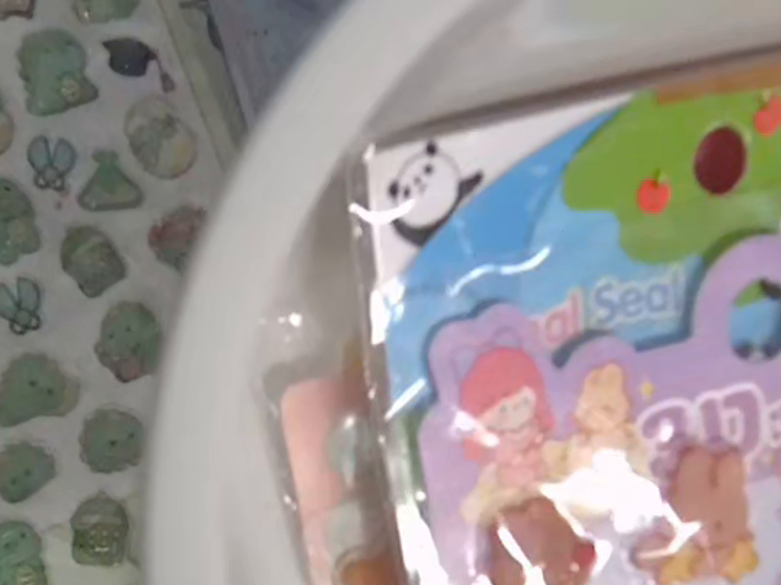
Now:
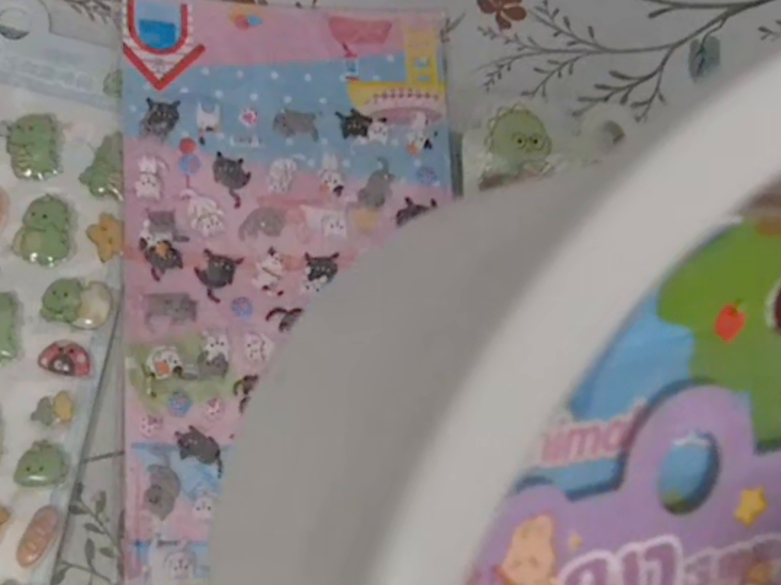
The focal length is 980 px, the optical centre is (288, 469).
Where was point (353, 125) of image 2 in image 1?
out of view
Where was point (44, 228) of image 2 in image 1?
out of view
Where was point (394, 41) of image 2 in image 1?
out of view
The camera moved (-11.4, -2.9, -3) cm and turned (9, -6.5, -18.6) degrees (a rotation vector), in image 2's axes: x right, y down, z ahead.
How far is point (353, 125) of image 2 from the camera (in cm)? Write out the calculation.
In image 1: out of view, so can't triangulate
Depth ≈ 28.6 cm
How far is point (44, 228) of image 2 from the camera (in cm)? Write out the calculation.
In image 1: out of view, so can't triangulate
Depth ≈ 26.8 cm
